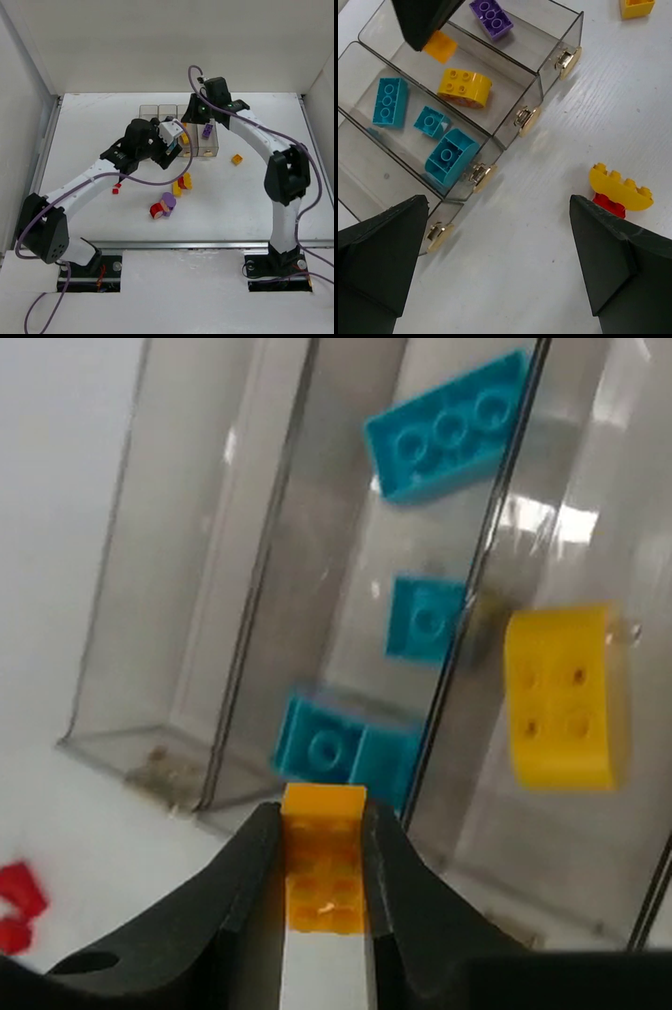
(1) tool tip to the small orange-yellow brick at pixel column 323, row 862, distance please
Solution: 9 millimeters
